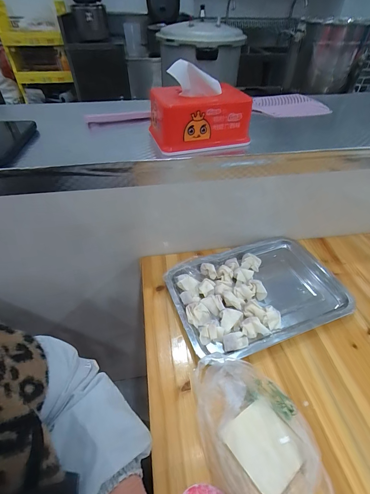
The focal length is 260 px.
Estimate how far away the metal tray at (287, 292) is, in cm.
48.1
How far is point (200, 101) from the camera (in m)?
0.377
